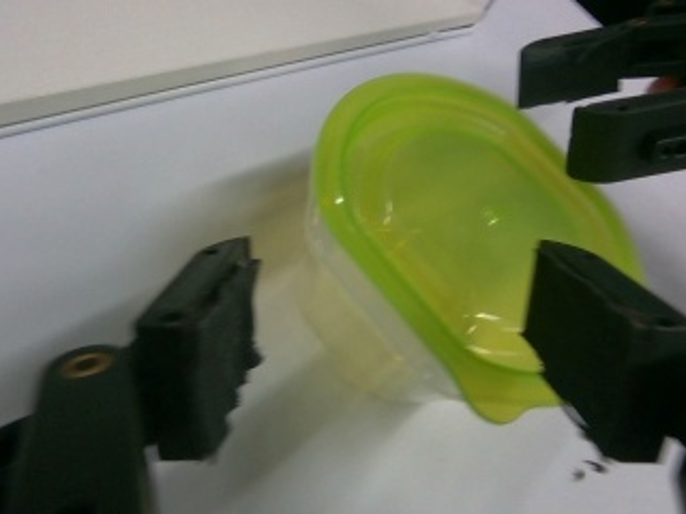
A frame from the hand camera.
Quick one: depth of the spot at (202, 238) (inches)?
6.2 inches
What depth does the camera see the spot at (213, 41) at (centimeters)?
18.7 centimeters
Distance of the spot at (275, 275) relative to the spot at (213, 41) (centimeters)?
10.1 centimeters
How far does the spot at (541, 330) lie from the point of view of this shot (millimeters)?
91 millimeters
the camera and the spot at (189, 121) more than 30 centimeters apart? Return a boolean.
false
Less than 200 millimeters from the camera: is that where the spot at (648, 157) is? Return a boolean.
true
